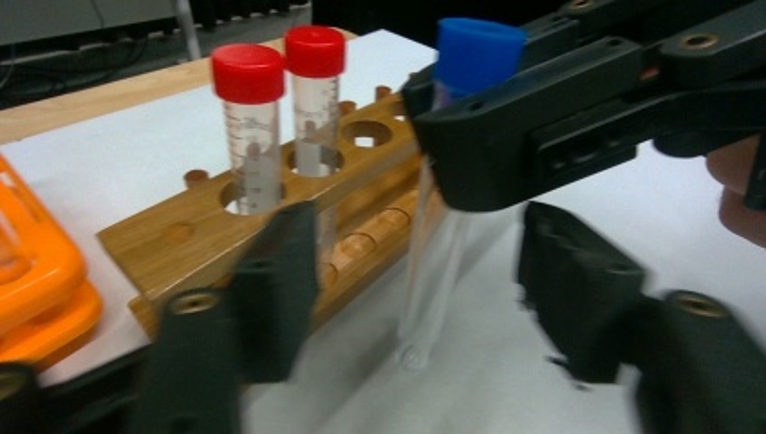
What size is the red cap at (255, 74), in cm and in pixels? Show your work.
Physical span ~ 1.9 cm
Edges: (214, 74), (282, 74)
Apparent span = 282 - 214 = 68 px
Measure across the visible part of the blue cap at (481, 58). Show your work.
Physical span ~ 1.5 cm
Edges: (440, 56), (517, 61)
Apparent span = sqrt((517 - 440)**2 + (61 - 56)**2) = 77 px
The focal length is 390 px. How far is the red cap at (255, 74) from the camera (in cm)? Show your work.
Distance = focal length * physical span / apparent span = 390 * 1.9 / 68 = 10.9 cm
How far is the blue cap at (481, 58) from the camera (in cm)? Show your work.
Distance = focal length * physical span / apparent span = 390 * 1.5 / 77 = 7.6 cm
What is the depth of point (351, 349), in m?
0.191
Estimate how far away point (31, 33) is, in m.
1.263
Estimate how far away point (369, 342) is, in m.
0.195
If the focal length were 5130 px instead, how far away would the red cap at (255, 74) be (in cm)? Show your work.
Distance = focal length * physical span / apparent span = 5130 * 1.9 / 68 = 143.3 cm
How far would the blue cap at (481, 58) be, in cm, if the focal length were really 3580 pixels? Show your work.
Distance = focal length * physical span / apparent span = 3580 * 1.5 / 77 = 69.7 cm
